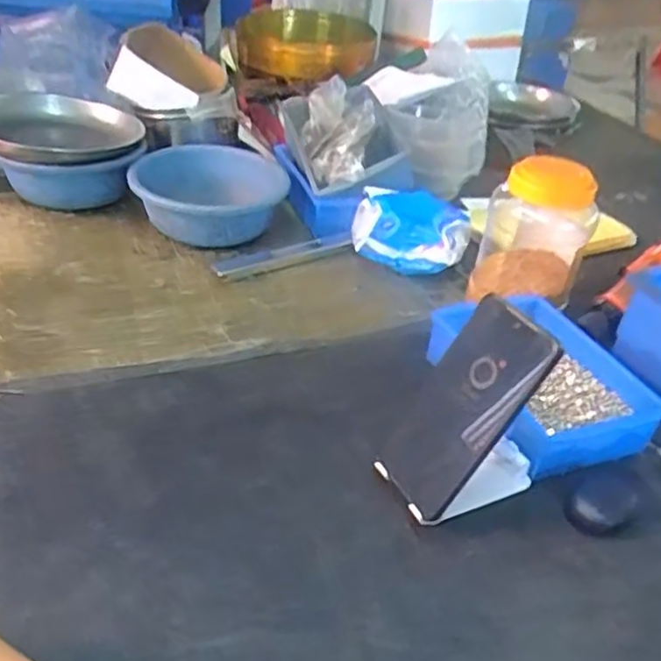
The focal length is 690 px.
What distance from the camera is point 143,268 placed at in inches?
32.97

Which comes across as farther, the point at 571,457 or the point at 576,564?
the point at 571,457

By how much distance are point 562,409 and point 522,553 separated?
0.170 meters

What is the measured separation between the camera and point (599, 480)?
587mm

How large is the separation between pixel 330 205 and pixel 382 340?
0.815 ft

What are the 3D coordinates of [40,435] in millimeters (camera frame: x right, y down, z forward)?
(-248, 90, 581)

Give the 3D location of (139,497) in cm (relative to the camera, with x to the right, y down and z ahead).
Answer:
(-14.8, 12.9, 52.4)

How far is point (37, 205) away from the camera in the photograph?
0.947 meters

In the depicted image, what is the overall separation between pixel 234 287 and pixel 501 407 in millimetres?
413

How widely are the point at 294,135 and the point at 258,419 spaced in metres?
0.578

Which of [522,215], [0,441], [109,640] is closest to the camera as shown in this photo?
[109,640]

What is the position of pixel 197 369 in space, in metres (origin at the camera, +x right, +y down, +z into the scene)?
(-0.132, 0.039, 0.681)

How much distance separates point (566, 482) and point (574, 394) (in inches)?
3.90

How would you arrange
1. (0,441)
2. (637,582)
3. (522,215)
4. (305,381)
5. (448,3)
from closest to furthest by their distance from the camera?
(637,582) < (0,441) < (305,381) < (522,215) < (448,3)

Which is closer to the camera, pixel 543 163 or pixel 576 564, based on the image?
pixel 576 564

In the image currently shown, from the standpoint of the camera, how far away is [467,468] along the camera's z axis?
507mm

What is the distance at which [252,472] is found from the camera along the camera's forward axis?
563 mm

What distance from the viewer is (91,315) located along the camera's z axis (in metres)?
0.741

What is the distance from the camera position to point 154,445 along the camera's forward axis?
0.574 m

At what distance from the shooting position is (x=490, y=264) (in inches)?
32.51

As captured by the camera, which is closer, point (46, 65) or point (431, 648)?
point (431, 648)

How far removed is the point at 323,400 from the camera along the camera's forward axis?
0.648 meters

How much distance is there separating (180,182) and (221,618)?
2.162 ft
